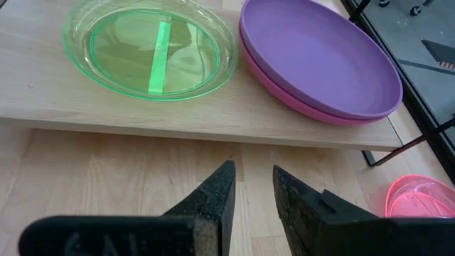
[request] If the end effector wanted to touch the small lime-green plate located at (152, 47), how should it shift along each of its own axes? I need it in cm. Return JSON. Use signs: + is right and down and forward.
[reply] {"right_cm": -8.5, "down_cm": -5.2, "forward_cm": 14.3}
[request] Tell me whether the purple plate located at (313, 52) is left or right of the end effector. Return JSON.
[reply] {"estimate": "right"}
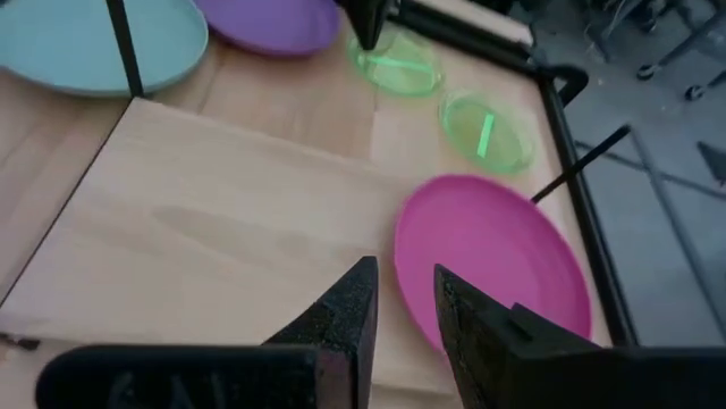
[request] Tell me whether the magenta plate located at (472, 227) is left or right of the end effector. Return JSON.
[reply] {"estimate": "right"}
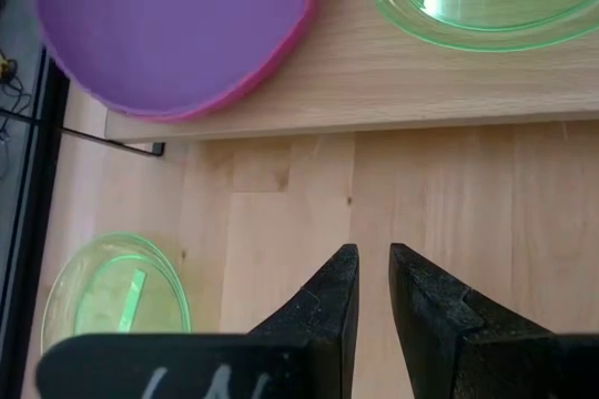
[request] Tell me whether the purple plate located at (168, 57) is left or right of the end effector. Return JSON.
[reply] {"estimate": "left"}
